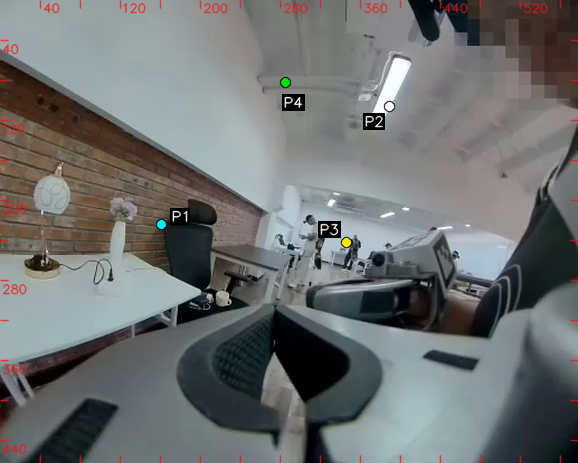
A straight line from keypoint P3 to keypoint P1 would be 16.1 ft long.
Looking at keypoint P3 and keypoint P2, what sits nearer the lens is keypoint P2.
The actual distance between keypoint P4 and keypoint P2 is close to 4.2 ft.
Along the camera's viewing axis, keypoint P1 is 3.4 ft out.
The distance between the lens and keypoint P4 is 5.0 ft.
